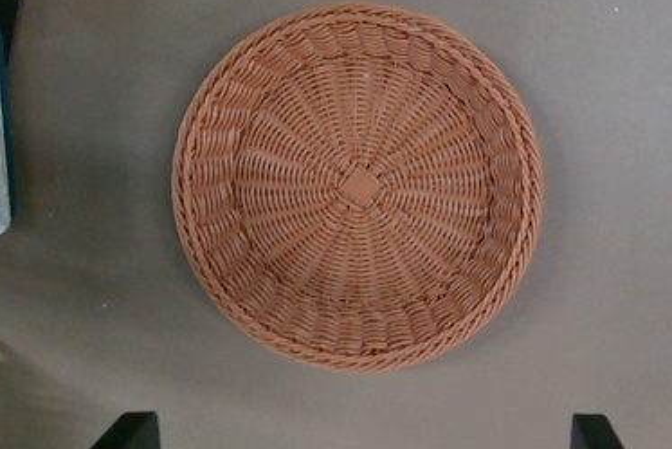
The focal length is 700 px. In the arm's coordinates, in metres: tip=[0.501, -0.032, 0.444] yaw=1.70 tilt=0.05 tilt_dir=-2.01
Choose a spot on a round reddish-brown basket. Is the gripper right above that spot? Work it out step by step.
Round reddish-brown basket: pixel (359, 163)
Spot straight below the gripper: (427, 191)
Gap right in the picture ≈ -0.056 m
Gap up in the picture ≈ 0.024 m
Picture right, in the arm's axes = (cos(yaw), sin(yaw)) = (cos(1.70), sin(1.70)) = (-0.129, 0.992)
Picture up, in the arm's axes = (-sin(yaw), cos(yaw)) = (-0.992, -0.129)
Move = gap right × picture right + gap up × picture up = -0.056 × (-0.129, 0.992) + 0.024 × (-0.992, -0.129) = (-0.017, -0.059) m
Goal = tip + move = (0.501, -0.032) + (-0.017, -0.059) = (0.484, -0.091) m
Length of the move = √((-0.017)² + (-0.059)²) = 0.061 m
Lined up (within 0.02 m)? 0.061 ≥ 0.02, so no
